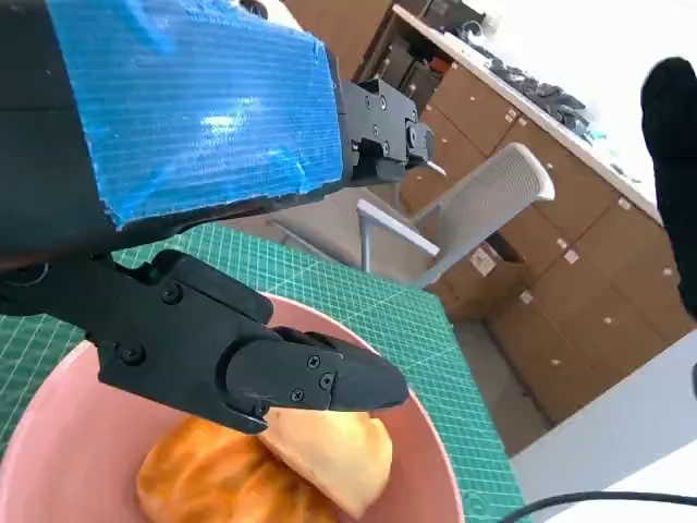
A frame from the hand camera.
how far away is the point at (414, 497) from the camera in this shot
Estimated at 23.5 cm.

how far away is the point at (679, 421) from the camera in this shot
Estimated at 77.8 cm.

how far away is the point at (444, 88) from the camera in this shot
Estimated at 248.8 cm.

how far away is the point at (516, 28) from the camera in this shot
Estimated at 254.6 cm.

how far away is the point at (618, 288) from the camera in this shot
Estimated at 157.0 cm.

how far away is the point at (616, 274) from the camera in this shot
Estimated at 158.2 cm.

